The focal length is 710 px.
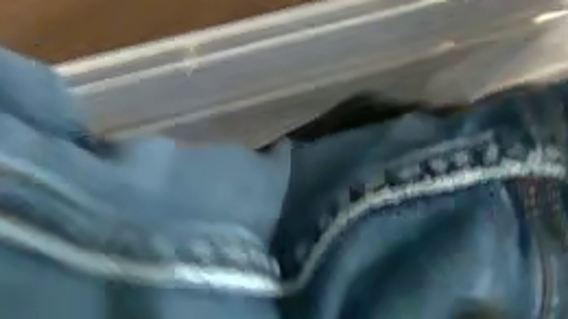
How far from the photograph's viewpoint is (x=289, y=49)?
0.218 m

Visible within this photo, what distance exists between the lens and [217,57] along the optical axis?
20.5 centimetres

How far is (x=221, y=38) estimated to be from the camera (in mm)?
206

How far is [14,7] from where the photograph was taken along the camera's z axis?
30.8 centimetres

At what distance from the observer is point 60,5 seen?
0.312 meters

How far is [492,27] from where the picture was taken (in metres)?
0.256

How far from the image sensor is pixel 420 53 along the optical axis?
0.848ft

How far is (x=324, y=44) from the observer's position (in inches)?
8.79

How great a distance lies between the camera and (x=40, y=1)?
12.23 inches
